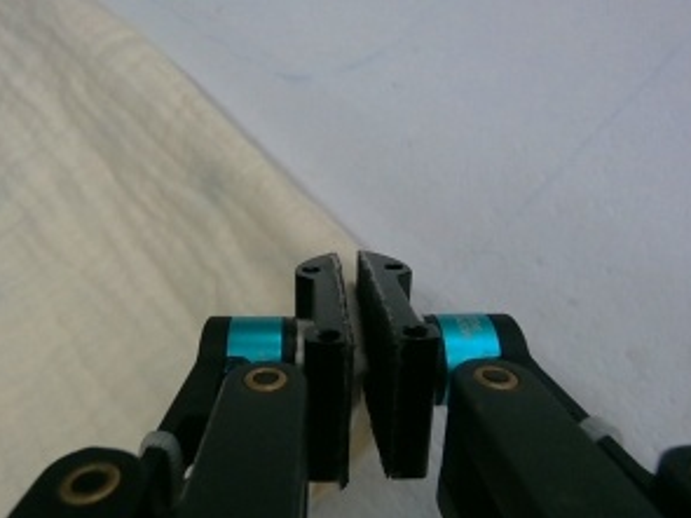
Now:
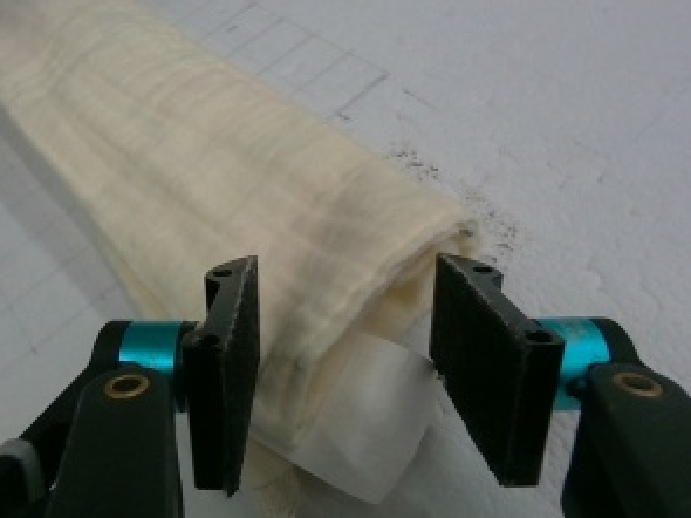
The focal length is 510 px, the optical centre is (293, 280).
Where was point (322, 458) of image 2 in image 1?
out of view
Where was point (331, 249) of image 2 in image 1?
hidden
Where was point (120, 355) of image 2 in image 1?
on the gripper
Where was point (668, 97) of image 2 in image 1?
[450, 277]
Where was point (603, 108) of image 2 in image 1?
hidden
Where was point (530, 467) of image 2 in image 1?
on the gripper
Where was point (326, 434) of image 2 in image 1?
out of view
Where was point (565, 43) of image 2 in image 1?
[364, 192]
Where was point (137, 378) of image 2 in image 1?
on the gripper
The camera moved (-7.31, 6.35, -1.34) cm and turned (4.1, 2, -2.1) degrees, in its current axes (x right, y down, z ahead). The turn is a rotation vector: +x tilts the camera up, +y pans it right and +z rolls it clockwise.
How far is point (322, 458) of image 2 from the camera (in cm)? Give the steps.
In image 1: out of view, so can't triangulate
Depth ≈ 9.3 cm
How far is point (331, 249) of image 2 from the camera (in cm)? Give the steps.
In image 1: hidden, so can't triangulate
Depth ≈ 11.5 cm
